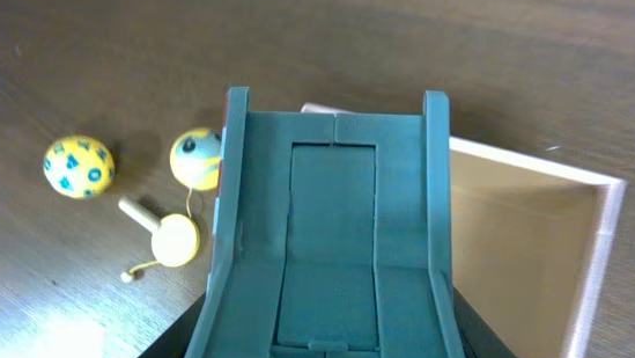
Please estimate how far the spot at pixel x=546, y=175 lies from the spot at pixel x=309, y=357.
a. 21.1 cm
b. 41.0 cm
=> a. 21.1 cm
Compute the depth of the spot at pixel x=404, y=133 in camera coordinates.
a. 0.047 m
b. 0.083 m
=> b. 0.083 m
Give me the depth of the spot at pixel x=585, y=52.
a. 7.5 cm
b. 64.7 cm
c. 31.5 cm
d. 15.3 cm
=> c. 31.5 cm
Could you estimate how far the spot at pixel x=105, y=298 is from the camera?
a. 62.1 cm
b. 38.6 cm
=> b. 38.6 cm
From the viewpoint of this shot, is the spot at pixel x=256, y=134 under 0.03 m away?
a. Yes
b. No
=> b. No
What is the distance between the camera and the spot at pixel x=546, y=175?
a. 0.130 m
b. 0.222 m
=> b. 0.222 m
